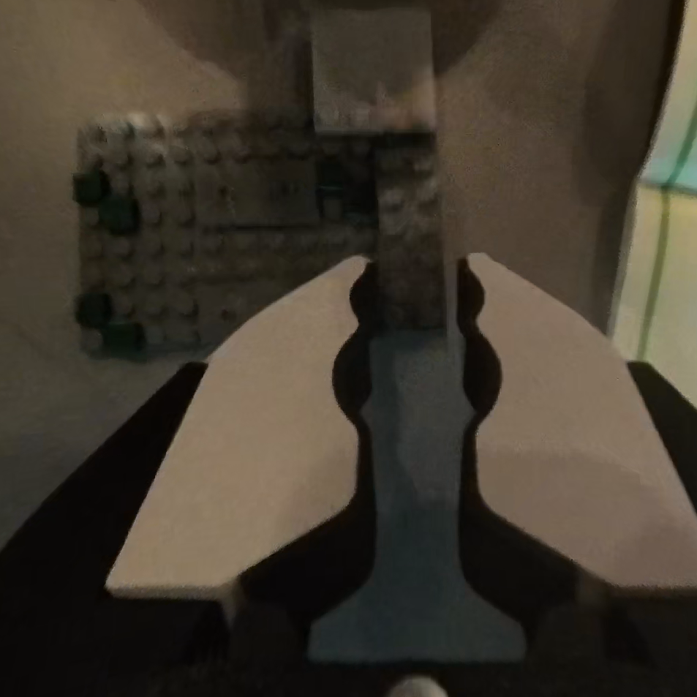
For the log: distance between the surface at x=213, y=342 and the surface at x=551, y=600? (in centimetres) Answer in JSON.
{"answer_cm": 11.6}
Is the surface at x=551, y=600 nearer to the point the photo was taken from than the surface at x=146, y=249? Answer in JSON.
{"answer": true}
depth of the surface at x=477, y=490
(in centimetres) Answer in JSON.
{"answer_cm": 7.4}
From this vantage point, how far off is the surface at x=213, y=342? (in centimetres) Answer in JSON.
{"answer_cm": 16.3}
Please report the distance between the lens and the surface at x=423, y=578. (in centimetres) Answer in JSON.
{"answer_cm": 16.2}
